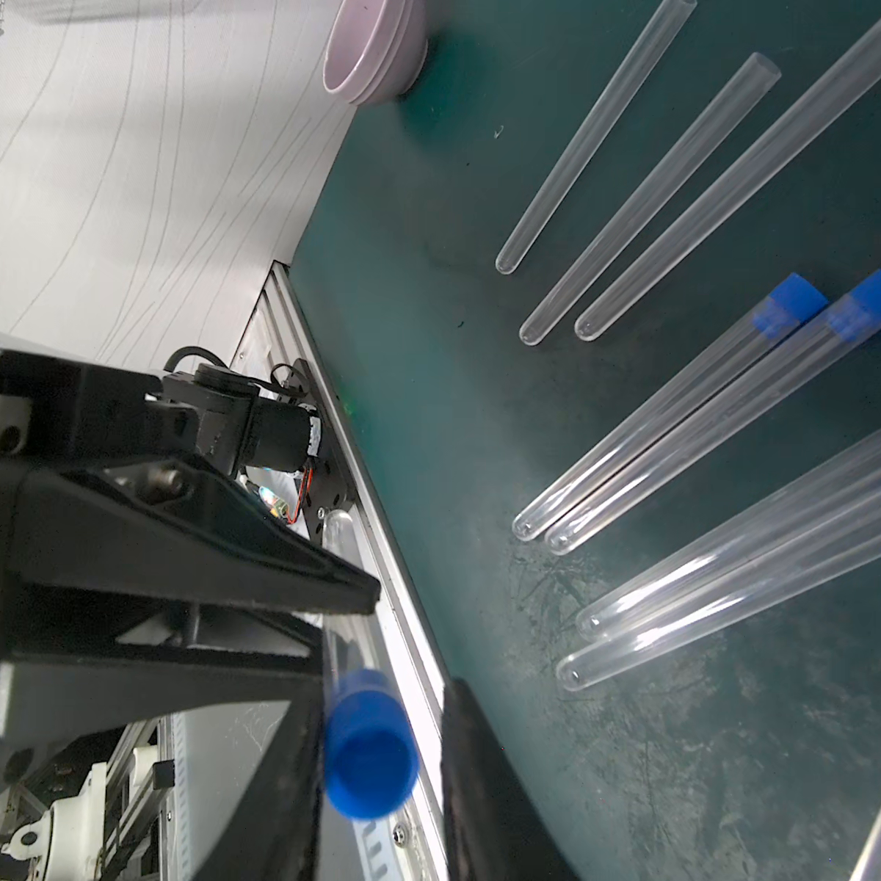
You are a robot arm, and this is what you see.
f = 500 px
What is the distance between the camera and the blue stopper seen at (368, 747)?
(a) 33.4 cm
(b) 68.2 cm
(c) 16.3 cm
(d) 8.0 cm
(d)
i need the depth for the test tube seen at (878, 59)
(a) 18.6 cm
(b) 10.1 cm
(a)
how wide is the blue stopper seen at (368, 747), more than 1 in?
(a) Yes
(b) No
(b)
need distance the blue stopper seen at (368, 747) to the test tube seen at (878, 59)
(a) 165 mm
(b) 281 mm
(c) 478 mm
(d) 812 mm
(b)
